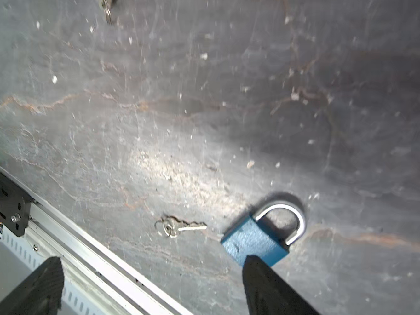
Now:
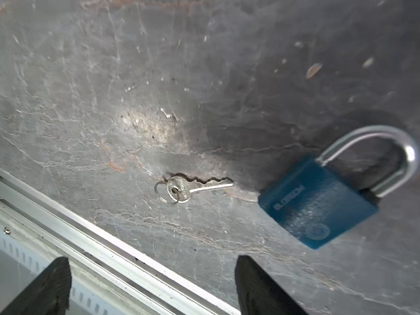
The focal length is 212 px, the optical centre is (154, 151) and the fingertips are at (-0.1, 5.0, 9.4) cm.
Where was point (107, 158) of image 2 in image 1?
[124, 199]
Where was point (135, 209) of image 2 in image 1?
[139, 239]
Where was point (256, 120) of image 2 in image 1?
[220, 188]
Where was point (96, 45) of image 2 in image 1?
[126, 129]
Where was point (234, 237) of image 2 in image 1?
[208, 267]
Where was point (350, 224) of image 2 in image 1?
[274, 262]
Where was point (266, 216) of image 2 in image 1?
[228, 252]
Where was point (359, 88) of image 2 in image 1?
[275, 177]
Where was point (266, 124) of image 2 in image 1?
[226, 191]
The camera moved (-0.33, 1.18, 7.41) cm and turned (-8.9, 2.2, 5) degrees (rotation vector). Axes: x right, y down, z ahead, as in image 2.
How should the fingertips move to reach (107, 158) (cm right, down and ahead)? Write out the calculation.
Match in image 1: (124, 199)
Lens distortion: small
Without the rotation = (124, 199) rotated by (8.9, -2.2, -5) degrees = (119, 168)
Parallax in x = 119 - 107 = 12 px
Pixels from centre = 119 - 154 = -35 px
Depth = (focal length · move right - pixels from centre · move ahead) / parallax = (212 · (-0.33) - (-35) · 7.41) / 12 = (-69.96 - (-259.35)) / 12 = 189.39 / 12 = 15.8 cm
Right of the camera = (x - centre x) · depth / focal length = (107 - 154) · 15.8 / 212 = -3.5 cm
Down from the camera = (y - centre y) · depth / focal length = (158 - 151) · 15.8 / 212 = 0.5 cm
From the fingertips = (right, down, depth) - fingertips = (-3.5, 0.5, 15.8) - (-0.1, 5.0, 9.4) = (-3.4, -4.5, 6.4) cm
Would closing now pinch that exact spot? no
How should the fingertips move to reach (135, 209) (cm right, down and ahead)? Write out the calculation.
Match in image 1: (139, 239)
Lens distortion: small
Without the rotation = (139, 239) rotated by (8.9, -2.2, -5) degrees = (138, 204)
Parallax in y = 204 - 209 = -5 px, too small to triangulate
Estimated depth ≈ 16.8 cm
Right of the camera ≈ -1.5 cm
Down from the camera ≈ 4.4 cm
From the fingertips = (right, down, depth) - fingertips = (-1.5, 4.4, 16.8) - (-0.1, 5.0, 9.4) = (-1.4, -0.6, 7.4) cm
Would closing now pinch that exact spot? no
